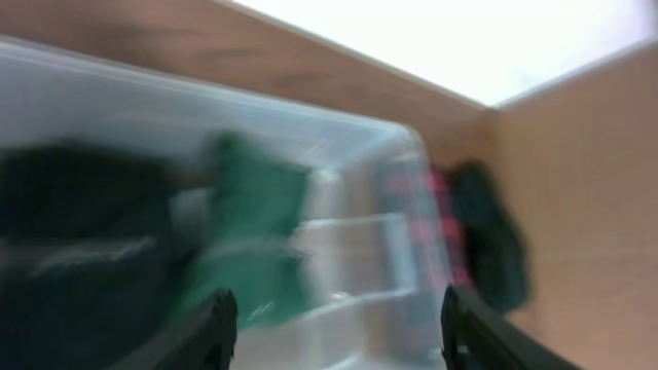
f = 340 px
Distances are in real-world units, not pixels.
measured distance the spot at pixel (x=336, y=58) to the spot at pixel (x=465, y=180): 34 centimeters.
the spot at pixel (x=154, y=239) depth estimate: 25 centimeters.
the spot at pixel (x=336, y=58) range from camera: 56 centimeters.
